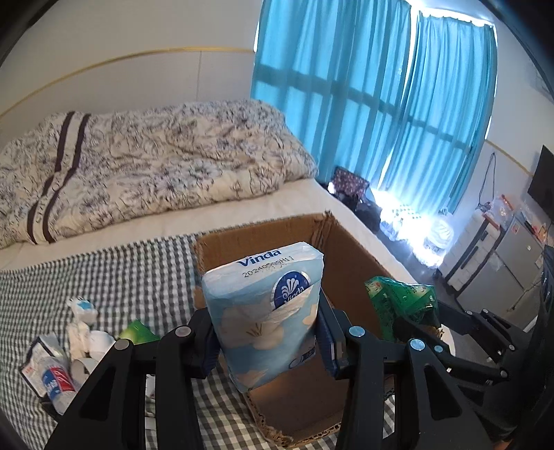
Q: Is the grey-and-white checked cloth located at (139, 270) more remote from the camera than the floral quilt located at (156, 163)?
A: no
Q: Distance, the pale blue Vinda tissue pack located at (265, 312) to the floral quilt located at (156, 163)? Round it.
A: approx. 75 cm
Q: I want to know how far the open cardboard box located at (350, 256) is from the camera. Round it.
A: approx. 32 cm
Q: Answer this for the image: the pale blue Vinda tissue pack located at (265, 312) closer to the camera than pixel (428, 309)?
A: yes
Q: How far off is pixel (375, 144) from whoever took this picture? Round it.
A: approx. 181 cm
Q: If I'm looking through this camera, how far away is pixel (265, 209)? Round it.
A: approx. 61 cm
